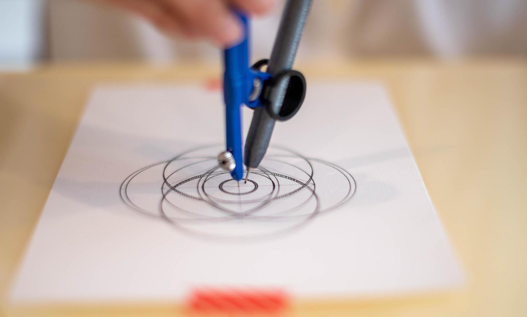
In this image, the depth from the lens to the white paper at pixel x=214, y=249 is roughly 0.280 m.
